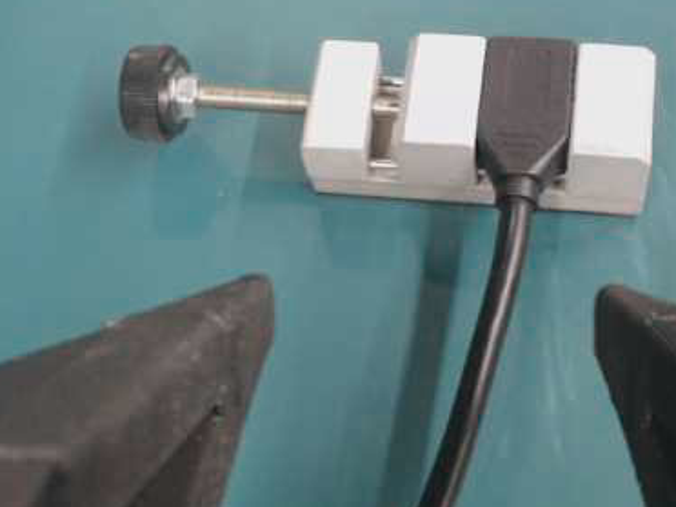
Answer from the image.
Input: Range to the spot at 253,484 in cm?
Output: 21
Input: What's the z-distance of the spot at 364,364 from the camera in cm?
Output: 22
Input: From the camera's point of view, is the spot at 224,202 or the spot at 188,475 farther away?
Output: spot at 224,202
